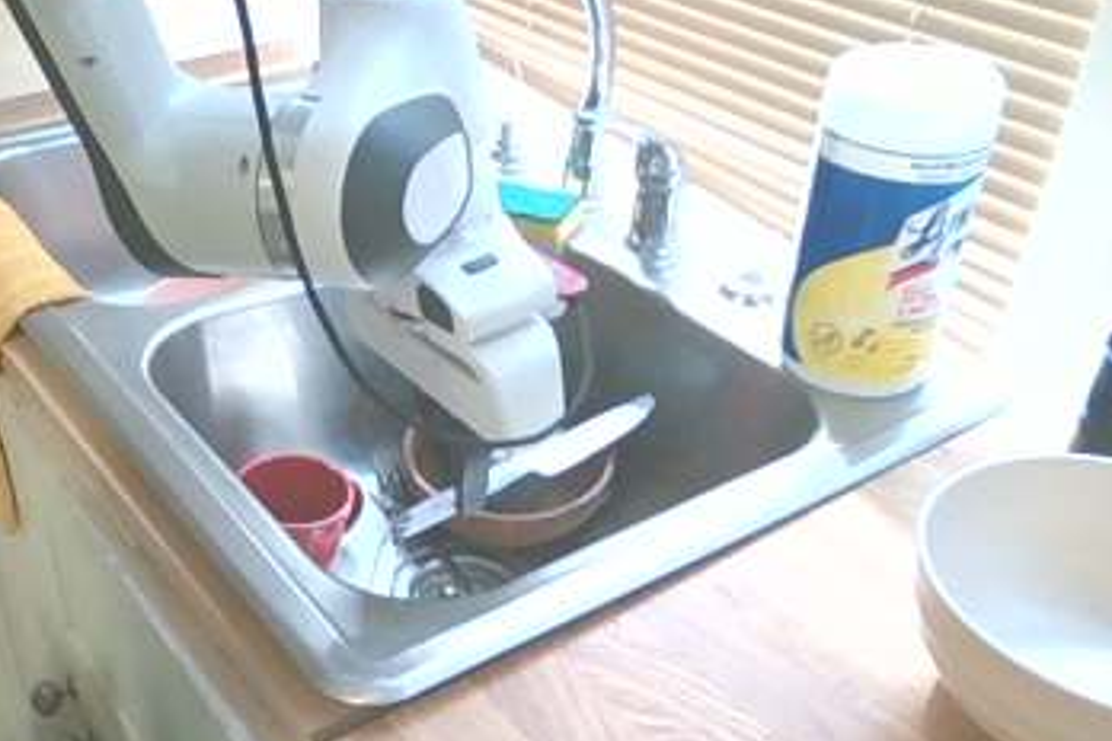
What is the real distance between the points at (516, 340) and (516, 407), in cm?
3.6
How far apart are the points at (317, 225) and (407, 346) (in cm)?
20.6
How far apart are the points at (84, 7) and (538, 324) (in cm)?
28.3
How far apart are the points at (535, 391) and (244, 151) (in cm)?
20.5
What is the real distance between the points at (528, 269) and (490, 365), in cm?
5.7
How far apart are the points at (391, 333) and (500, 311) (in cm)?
13.9
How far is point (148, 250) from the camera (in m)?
0.644
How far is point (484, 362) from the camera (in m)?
0.678
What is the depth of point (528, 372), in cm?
68.5
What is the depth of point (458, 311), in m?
0.669
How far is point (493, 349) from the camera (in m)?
0.679
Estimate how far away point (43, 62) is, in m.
0.566
